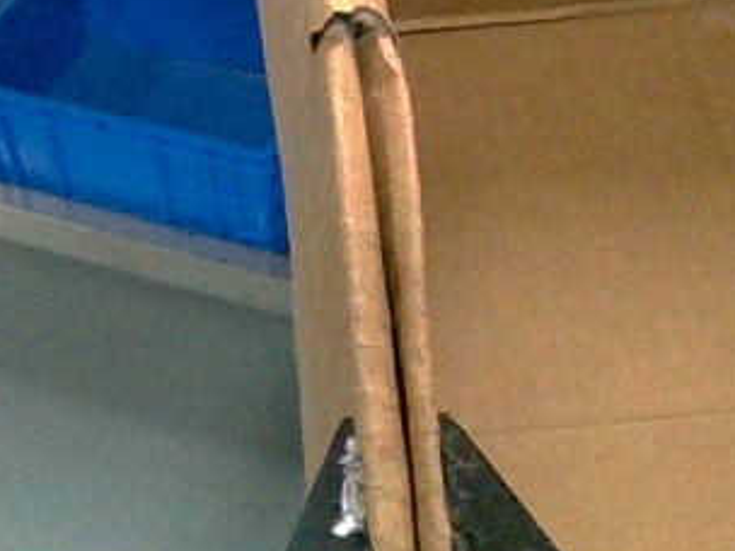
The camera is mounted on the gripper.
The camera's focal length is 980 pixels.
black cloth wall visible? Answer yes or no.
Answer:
no
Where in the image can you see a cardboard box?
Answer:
(673, 361)
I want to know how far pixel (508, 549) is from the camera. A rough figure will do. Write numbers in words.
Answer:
seventy-six millimetres
